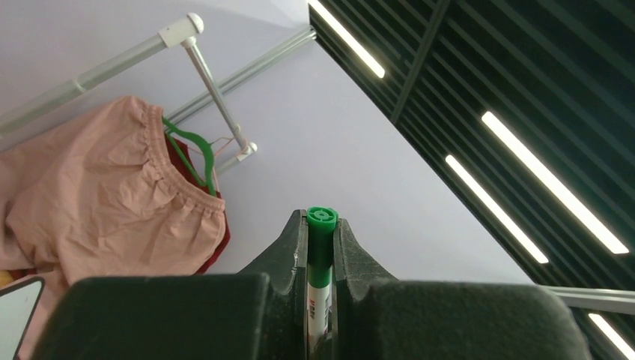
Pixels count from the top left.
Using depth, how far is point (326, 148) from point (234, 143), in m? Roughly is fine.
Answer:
Around 0.26 m.
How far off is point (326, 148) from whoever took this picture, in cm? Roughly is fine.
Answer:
Looks like 94 cm.
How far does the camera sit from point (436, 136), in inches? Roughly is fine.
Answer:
Its depth is about 110 in.
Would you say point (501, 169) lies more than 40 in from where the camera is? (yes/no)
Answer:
yes
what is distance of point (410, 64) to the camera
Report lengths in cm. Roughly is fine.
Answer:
The camera is 251 cm from point (410, 64).
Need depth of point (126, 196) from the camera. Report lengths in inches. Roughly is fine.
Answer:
Estimated at 27 in.
